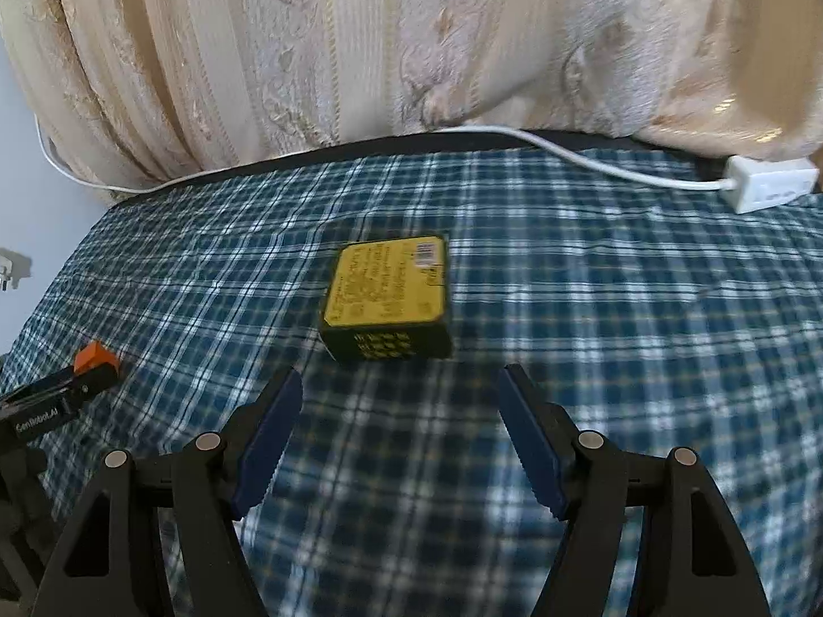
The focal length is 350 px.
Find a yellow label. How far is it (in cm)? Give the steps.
Location: (391, 282)
Edge pixels: (331, 285), (444, 278)
Size in the image = sqrt((444 - 331)^2 + (285 - 278)^2) = 113 px
Real size: about 6.1 cm
Distance from the camera = focal length * real size / size in the image = 350 * 6.1 / 113 = 18.9 cm
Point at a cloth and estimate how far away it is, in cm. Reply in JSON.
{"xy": [672, 318], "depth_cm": 16.0}
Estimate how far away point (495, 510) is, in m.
0.121
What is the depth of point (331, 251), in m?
0.259
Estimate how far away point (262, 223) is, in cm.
31.2
